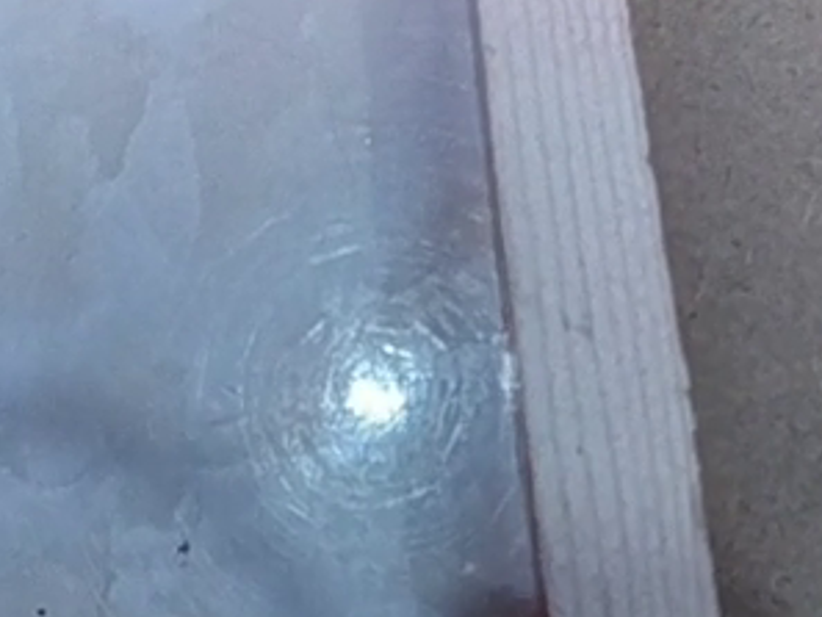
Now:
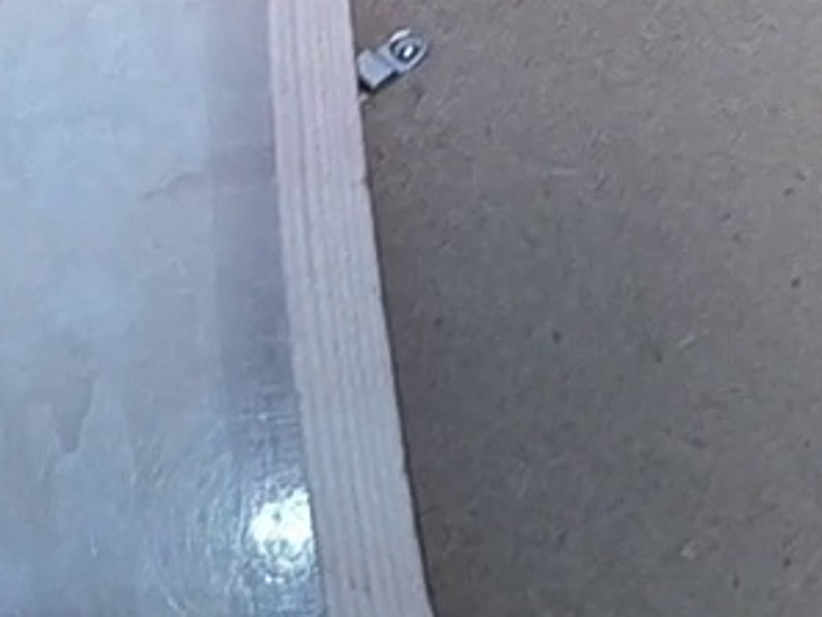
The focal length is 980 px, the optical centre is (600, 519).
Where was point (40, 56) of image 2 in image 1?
out of view
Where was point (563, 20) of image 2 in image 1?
out of view
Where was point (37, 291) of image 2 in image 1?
out of view
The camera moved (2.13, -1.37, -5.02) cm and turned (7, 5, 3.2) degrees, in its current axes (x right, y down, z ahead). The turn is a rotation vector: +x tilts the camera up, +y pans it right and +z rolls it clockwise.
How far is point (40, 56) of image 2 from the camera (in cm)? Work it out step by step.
In image 1: out of view, so can't triangulate
Estimated depth ~ 16.3 cm
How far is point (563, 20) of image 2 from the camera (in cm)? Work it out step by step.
In image 1: out of view, so can't triangulate
Estimated depth ~ 17.4 cm
